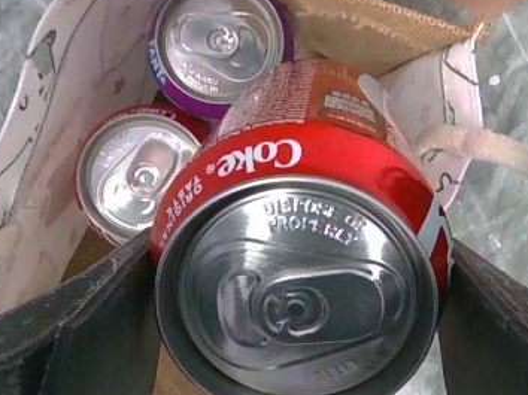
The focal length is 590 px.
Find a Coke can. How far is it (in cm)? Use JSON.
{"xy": [303, 236], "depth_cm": 11.3}
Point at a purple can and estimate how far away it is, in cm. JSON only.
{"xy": [220, 35], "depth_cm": 24.6}
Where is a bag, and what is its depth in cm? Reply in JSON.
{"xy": [70, 70], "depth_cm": 23.6}
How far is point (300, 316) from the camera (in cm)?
11.7
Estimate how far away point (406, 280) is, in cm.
11.7
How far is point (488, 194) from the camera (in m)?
0.381
